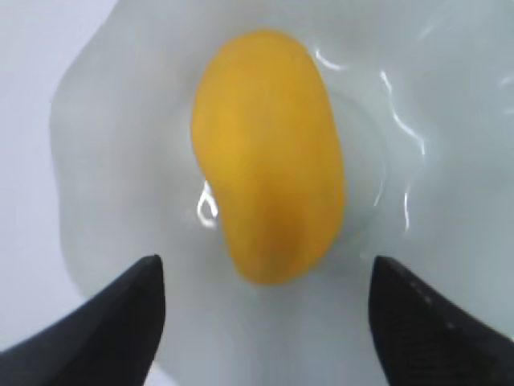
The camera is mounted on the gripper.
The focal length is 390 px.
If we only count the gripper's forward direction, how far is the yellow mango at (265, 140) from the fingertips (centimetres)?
3.9 centimetres
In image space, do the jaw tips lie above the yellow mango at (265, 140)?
no
